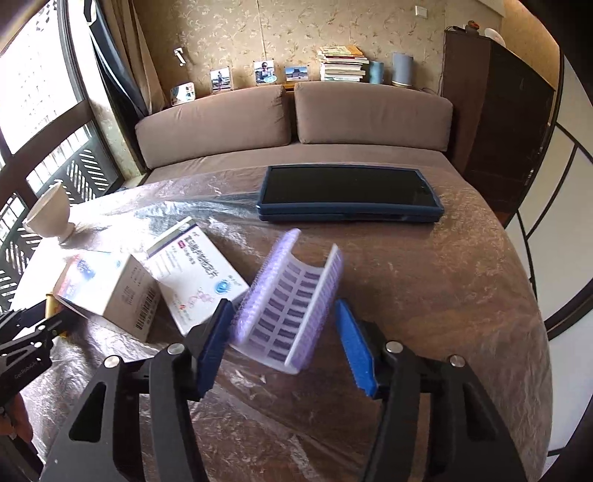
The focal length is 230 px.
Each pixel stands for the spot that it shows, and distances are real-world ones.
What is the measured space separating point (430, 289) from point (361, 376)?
0.094 meters

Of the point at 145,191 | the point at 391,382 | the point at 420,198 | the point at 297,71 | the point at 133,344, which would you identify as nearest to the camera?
the point at 391,382

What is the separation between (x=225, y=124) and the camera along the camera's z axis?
105.2cm

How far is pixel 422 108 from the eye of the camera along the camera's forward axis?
895 mm

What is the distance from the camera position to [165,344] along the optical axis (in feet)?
0.412

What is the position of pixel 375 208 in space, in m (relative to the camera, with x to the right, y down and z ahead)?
(0.068, -0.031, 0.164)

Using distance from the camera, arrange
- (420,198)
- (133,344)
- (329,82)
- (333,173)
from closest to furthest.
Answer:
1. (133,344)
2. (420,198)
3. (333,173)
4. (329,82)

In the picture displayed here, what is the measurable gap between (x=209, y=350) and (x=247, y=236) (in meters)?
0.111

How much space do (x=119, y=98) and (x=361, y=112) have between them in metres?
1.378

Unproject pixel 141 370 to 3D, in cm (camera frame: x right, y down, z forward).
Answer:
(-5.3, 4.4, 6.2)

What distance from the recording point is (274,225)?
181mm

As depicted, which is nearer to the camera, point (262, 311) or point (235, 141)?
point (262, 311)

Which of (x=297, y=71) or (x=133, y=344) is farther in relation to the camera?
(x=297, y=71)

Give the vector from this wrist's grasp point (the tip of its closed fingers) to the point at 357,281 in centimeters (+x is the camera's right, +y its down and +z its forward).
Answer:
(4.5, -1.7, 1.2)

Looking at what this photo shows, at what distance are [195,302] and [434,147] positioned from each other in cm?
146.0

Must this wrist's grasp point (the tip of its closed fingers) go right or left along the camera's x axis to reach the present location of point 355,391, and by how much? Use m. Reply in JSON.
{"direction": "right", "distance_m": 0.035}

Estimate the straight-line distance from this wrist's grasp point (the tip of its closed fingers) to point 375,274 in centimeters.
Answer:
6.3

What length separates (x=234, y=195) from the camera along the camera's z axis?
21.2cm

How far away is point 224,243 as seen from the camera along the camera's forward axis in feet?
0.573

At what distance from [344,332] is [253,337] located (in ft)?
0.137

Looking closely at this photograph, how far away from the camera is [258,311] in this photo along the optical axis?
102mm

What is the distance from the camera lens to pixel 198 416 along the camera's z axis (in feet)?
0.313

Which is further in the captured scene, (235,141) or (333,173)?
(235,141)

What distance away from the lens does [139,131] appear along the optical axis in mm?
1045

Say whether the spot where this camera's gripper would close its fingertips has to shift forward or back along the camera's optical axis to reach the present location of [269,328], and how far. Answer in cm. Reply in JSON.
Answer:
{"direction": "back", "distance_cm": 2.8}

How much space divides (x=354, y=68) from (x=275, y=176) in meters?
1.247

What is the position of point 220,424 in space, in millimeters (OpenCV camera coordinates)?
(-35, 94, 93)
